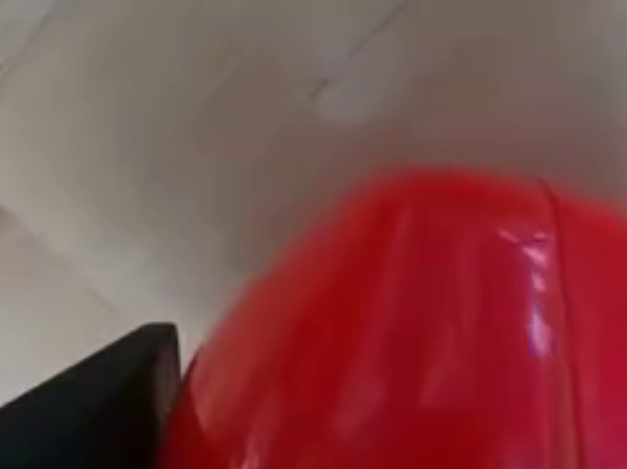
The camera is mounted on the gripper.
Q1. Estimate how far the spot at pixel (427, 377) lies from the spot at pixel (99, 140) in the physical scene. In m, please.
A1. approximately 0.060 meters

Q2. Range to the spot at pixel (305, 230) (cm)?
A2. approximately 11.2 centimeters

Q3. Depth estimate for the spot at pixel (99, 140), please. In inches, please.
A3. approximately 4.4 inches

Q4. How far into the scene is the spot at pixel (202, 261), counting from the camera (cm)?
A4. approximately 11.6 centimeters

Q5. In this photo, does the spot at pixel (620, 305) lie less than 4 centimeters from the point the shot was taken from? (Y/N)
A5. N

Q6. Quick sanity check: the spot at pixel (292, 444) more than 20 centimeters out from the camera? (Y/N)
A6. N

